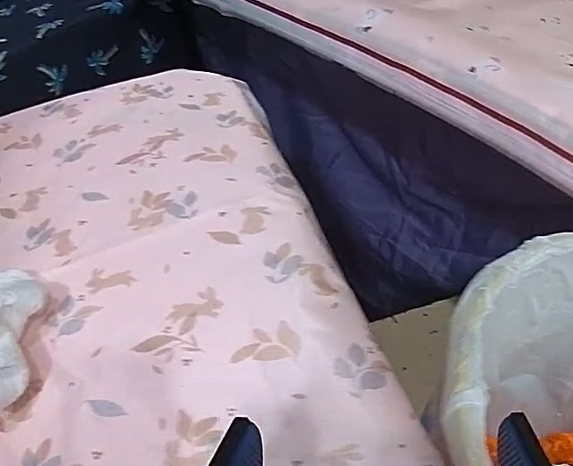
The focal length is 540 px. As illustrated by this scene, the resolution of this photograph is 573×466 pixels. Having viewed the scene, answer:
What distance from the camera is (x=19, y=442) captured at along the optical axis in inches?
8.92

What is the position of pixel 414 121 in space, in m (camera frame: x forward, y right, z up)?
(0.619, 0.148, 0.134)

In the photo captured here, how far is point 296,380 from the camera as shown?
0.245 meters

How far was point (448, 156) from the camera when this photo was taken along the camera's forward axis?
60.6 cm

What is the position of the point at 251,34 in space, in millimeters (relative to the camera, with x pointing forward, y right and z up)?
(732, -56, 281)

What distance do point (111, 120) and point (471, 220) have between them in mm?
456

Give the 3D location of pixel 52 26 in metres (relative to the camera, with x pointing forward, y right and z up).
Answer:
(0.649, -0.325, 0.281)

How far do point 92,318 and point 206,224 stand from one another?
8.7 centimetres

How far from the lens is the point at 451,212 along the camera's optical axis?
675 millimetres

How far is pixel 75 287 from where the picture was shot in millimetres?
293

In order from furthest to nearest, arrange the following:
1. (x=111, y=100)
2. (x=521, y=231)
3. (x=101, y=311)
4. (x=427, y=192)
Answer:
(x=427, y=192) > (x=521, y=231) > (x=111, y=100) > (x=101, y=311)

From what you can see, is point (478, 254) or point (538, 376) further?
point (478, 254)

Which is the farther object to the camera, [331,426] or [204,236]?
[204,236]

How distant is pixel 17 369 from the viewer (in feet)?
0.764

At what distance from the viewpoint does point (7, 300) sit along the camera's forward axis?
9.64 inches

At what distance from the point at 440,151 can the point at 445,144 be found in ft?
0.036

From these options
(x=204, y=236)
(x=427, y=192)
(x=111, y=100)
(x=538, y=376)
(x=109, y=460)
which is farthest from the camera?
(x=427, y=192)

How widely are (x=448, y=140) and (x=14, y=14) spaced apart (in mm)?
661

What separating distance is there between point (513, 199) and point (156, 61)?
552mm

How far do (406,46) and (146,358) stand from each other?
0.304m

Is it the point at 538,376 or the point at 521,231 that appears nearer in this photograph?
the point at 538,376

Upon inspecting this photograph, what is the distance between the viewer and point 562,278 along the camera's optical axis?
30.3cm

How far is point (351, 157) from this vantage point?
73.7cm
